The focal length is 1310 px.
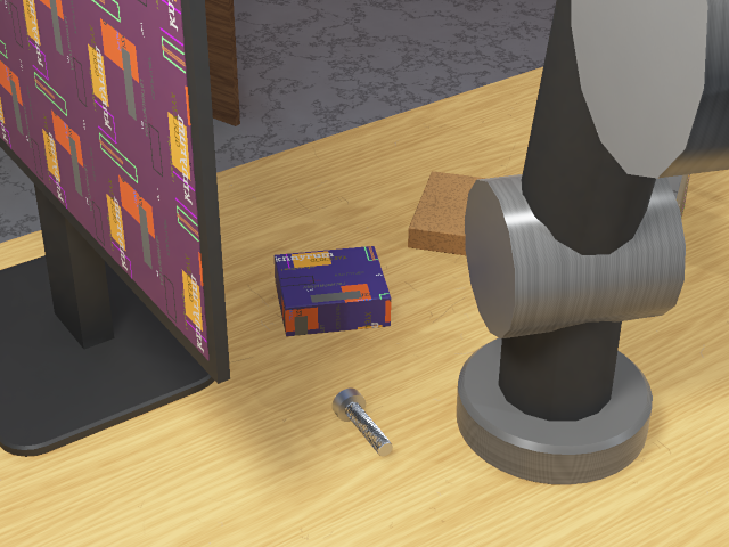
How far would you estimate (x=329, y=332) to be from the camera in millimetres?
1018

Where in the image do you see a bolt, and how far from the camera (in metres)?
[355,414], 0.917 metres

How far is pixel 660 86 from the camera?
0.399 m

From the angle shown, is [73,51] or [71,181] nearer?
[73,51]

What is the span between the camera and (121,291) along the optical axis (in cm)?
104.6

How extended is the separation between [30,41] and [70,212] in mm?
116

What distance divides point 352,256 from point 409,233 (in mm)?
75

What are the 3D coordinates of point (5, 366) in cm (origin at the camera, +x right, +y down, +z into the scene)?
(-26.5, 6.9, 96.7)

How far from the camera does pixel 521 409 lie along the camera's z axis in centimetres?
89.0

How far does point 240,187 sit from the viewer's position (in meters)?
1.199

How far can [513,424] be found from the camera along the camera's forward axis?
0.879m

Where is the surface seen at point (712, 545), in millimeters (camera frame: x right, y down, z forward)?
(222, 173, 837)

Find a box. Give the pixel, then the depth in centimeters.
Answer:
[332, 291], 101.5 centimeters

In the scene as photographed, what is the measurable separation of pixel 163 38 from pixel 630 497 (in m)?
0.444

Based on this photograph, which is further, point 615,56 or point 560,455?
point 560,455

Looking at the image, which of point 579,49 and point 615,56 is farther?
point 579,49

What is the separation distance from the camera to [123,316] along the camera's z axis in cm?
101.8

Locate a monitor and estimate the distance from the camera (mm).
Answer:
(117, 180), 770 mm

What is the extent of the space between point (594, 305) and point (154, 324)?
362mm

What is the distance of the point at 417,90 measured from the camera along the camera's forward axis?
2.813m
